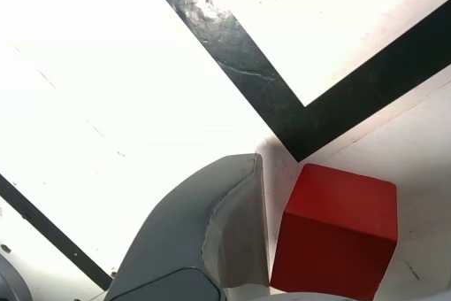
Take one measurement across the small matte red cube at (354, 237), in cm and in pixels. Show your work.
Real size ≈ 3.9 cm
Edges: (280, 224), (395, 245)
Size in the image = sqrt((395 - 280)^2 + (245 - 224)^2) = 117 px
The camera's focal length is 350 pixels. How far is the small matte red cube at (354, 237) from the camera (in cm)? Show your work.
Depth = focal length * real size / size in the image = 350 * 3.9 / 117 = 11.7 cm
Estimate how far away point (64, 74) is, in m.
0.170
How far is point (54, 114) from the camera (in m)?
0.185
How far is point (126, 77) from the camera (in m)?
0.160
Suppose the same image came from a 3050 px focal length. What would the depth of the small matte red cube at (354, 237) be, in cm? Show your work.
Depth = focal length * real size / size in the image = 3050 * 3.9 / 117 = 101.7 cm
